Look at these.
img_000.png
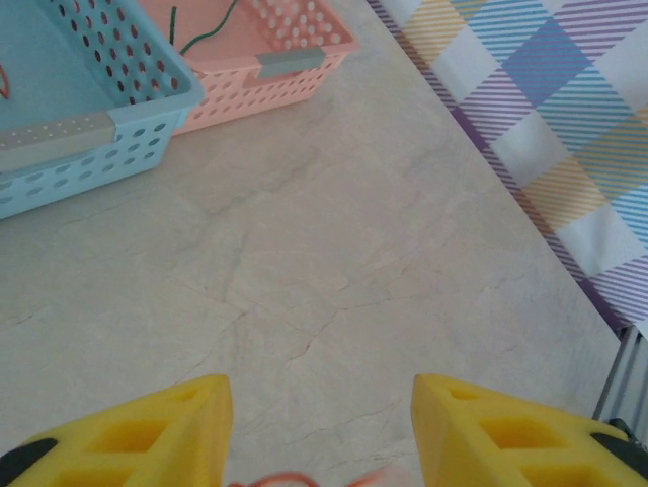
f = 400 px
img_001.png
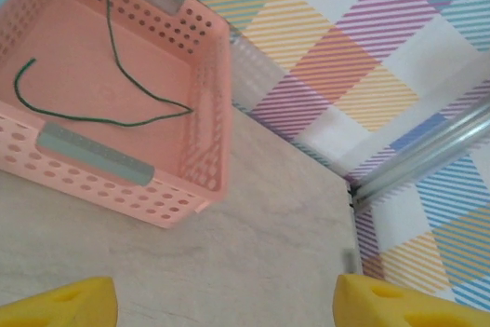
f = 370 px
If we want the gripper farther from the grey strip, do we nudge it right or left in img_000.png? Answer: right
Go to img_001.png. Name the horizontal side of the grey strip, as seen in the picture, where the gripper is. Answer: right
